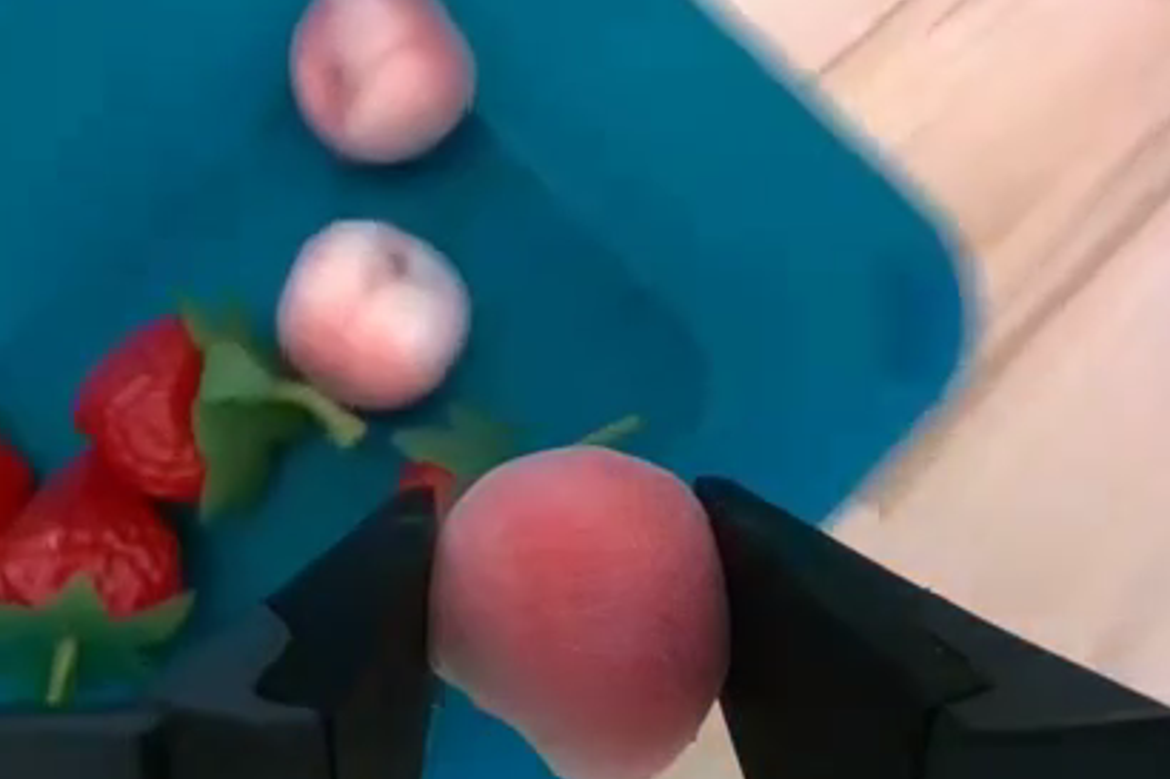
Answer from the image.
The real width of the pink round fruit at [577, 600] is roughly 3 centimeters.
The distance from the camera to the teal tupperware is 15 centimeters.
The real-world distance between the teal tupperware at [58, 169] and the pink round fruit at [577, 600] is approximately 12 centimeters.
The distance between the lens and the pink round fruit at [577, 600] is 9 centimeters.
